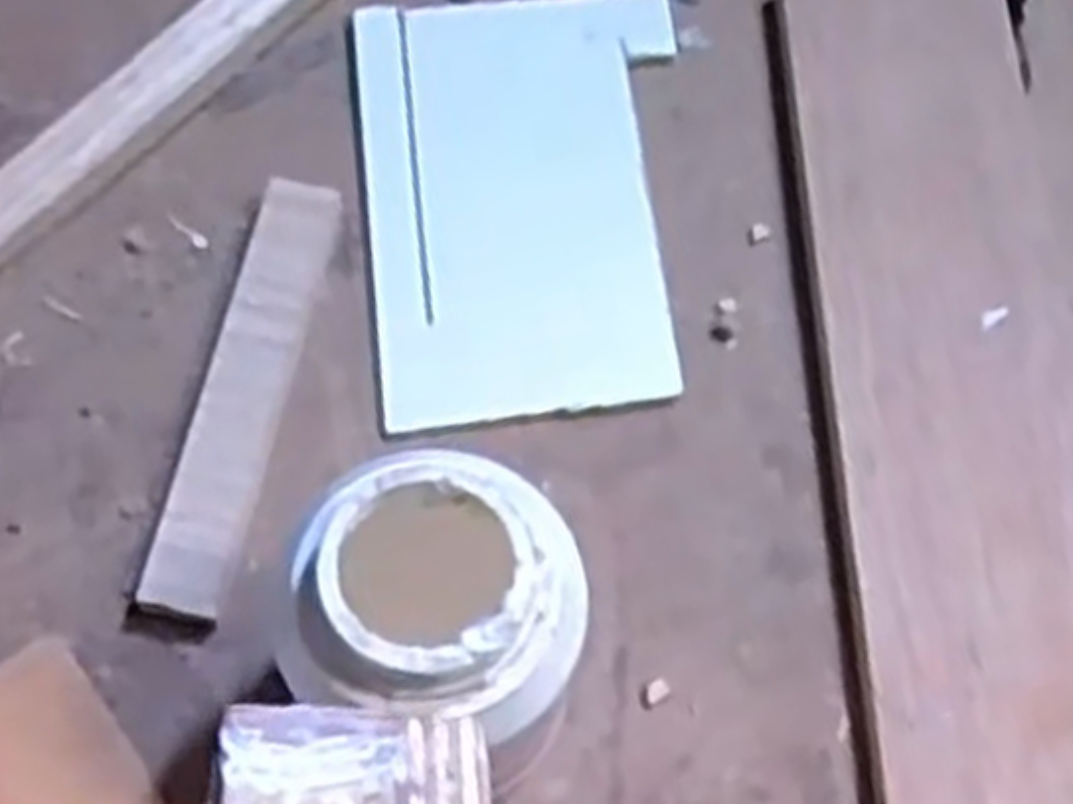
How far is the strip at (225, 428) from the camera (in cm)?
62.5
